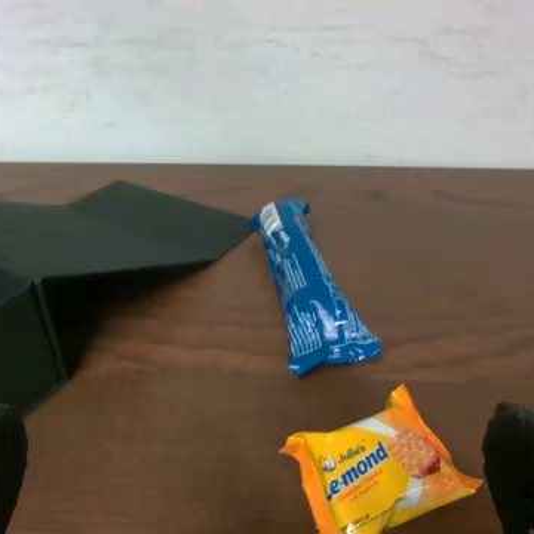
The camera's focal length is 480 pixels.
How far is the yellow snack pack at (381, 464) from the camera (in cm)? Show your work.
True size ≈ 7.4 cm
Edge pixels: (308, 498), (438, 439)
Size in pixels = sqrt((438 - 308)^2 + (498 - 439)^2) = 143 px
Distance from the camera = focal length * true size / size in pixels = 480 * 7.4 / 143 = 24.8 cm
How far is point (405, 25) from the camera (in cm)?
51.8
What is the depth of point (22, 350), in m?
0.27
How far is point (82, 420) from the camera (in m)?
0.28
